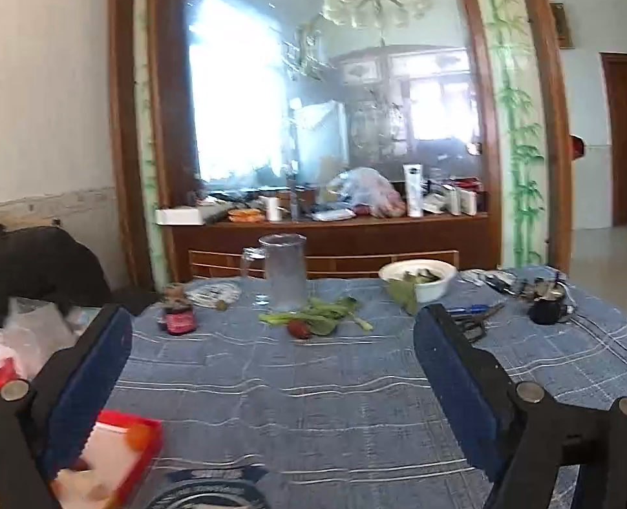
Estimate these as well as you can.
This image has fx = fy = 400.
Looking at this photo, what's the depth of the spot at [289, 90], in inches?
It's about 55.1 in away.
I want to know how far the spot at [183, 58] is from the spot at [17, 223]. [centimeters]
It comes to 101.1 cm.
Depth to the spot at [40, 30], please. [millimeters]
Around 1238 mm.
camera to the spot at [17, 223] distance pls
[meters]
1.260 m or so.
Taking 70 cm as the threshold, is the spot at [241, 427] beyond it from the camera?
Nope
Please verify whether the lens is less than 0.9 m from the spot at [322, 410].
Yep
